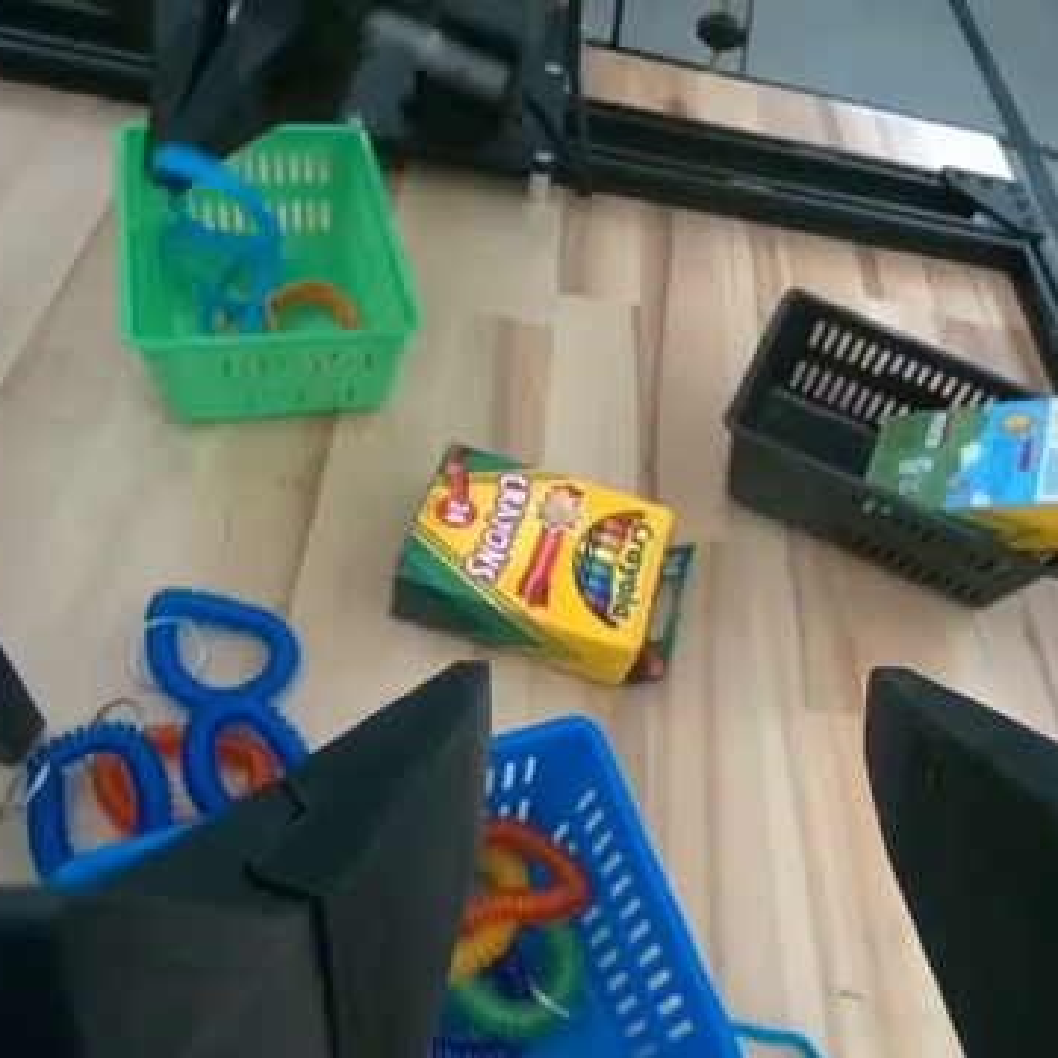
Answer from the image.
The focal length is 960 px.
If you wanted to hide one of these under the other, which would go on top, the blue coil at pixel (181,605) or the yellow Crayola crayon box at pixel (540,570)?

The yellow Crayola crayon box

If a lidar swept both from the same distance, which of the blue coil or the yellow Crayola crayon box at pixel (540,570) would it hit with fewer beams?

The blue coil

